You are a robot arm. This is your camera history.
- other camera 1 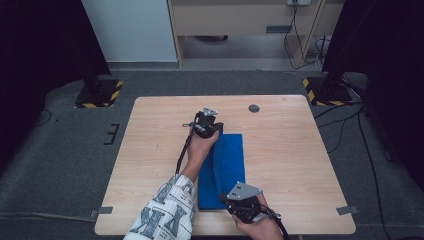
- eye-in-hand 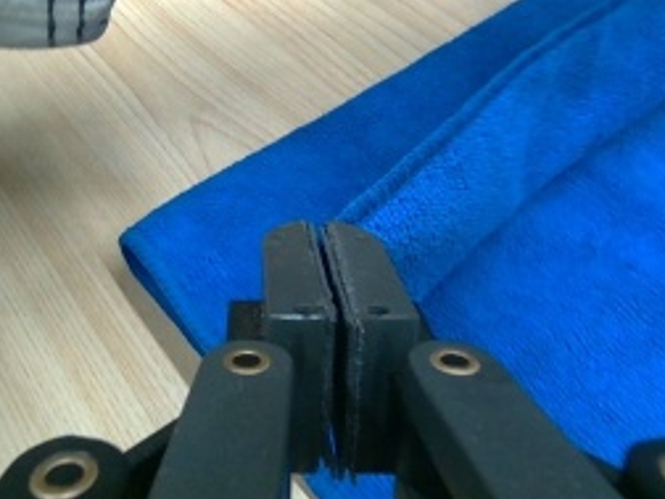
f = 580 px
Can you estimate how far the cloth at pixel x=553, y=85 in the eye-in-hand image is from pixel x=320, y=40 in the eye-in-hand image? 102 mm
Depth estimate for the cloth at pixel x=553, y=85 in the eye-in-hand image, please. 208 mm
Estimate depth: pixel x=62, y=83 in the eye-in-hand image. 232 mm
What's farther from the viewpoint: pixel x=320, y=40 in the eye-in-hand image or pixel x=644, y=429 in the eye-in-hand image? pixel x=320, y=40 in the eye-in-hand image
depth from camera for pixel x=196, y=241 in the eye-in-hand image 186 mm
